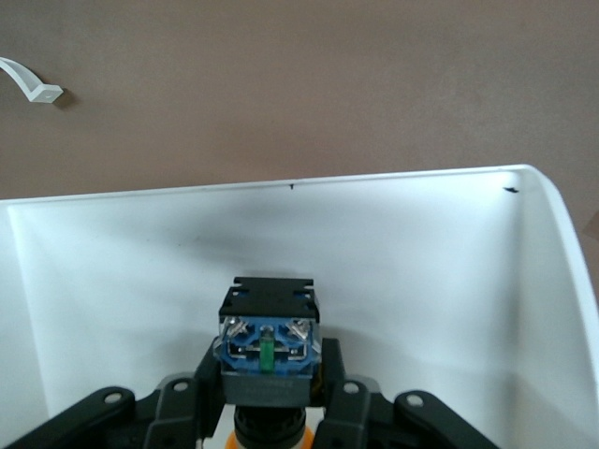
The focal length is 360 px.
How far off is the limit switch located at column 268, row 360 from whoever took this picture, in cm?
About 13.3 centimeters
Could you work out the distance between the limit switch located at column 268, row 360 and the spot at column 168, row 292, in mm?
About 75 millimeters
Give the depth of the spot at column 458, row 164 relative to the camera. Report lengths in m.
About 0.347 meters
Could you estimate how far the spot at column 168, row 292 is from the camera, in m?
About 0.182 meters
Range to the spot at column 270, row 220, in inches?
About 6.6 inches
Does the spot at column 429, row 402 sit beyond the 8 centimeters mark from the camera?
Yes
